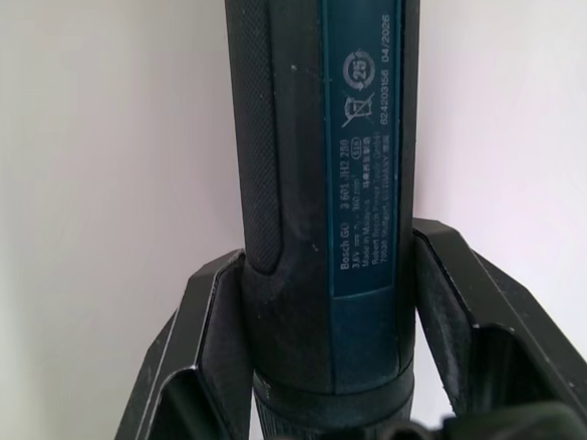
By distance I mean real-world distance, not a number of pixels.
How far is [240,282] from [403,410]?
0.045 m

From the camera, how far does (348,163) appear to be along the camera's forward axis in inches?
2.59

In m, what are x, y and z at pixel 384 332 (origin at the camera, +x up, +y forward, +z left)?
(-0.022, 0.077, -0.018)

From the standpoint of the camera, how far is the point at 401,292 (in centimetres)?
7.7

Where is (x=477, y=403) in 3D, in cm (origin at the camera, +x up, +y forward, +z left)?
(-3.0, 6.3, -3.0)

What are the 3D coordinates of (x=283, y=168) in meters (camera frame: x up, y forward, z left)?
(0.009, 0.068, 0.002)

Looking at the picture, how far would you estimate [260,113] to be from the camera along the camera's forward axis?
0.068 metres

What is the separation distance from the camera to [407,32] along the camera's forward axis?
6.5 centimetres

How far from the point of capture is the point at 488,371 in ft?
0.201

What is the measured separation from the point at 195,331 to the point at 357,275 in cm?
3.0

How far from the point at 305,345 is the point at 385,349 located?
16 mm

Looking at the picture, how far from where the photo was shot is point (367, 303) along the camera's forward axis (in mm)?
74

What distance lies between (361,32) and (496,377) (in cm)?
5.8

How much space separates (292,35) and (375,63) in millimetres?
14

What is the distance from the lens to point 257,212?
0.239ft

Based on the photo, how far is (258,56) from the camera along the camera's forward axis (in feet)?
0.215

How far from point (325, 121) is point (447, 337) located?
4.2 cm

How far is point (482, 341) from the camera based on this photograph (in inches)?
2.38
